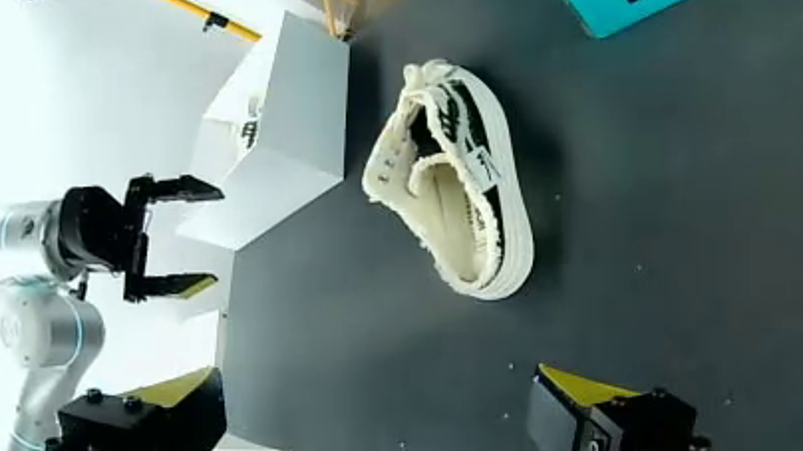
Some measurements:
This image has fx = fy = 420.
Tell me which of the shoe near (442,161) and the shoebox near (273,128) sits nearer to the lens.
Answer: shoe
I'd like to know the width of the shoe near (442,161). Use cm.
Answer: 12.8
